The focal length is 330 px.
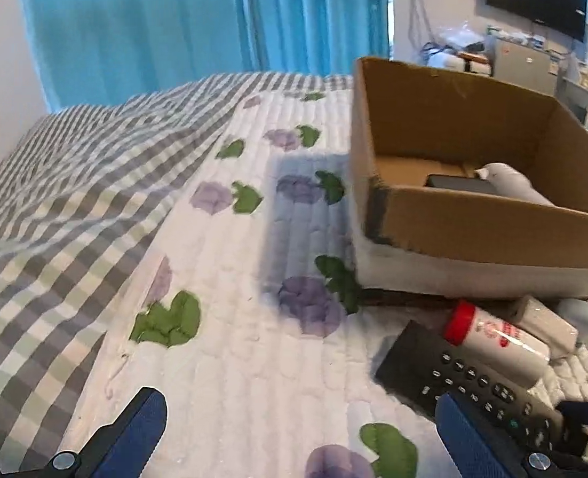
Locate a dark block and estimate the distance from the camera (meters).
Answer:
(451, 182), 0.233 meters

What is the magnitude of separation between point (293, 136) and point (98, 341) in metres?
0.291

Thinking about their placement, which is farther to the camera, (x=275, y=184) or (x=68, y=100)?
(x=68, y=100)

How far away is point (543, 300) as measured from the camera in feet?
0.579

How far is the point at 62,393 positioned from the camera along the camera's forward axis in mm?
84

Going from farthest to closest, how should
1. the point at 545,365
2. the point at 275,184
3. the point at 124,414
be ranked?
the point at 275,184, the point at 545,365, the point at 124,414

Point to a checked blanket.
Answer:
(19,232)

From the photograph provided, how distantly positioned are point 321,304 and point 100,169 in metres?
0.178

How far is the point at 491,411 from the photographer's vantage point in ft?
0.426

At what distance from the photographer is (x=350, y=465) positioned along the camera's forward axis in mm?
125

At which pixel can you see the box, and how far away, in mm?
[499,232], 139 mm

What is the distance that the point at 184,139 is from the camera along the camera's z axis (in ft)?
0.969

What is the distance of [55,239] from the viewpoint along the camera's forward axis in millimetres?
137

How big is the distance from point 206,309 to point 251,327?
2.7cm

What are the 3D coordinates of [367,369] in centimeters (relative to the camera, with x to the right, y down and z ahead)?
(4.2, 7.3, 17.2)

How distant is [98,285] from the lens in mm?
132

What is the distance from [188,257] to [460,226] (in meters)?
0.143

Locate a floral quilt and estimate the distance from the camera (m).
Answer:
(259,360), 0.159 m

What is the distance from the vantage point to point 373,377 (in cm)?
16.9

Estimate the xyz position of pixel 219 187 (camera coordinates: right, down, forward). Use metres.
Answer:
(-0.059, -0.042, 0.255)

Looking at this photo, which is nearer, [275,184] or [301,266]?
[301,266]

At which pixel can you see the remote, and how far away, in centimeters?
(477, 386), 14.2 centimeters
